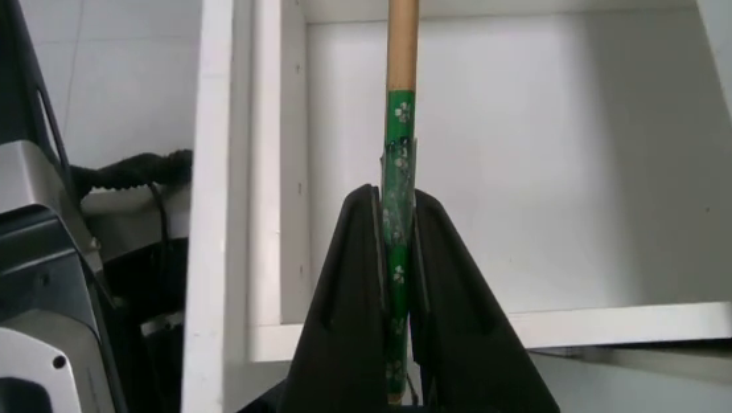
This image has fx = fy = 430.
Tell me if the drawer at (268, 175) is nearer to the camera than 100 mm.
no
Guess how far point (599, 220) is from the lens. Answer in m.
0.380 m or so.
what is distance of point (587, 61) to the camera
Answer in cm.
It's about 42.3 cm away.
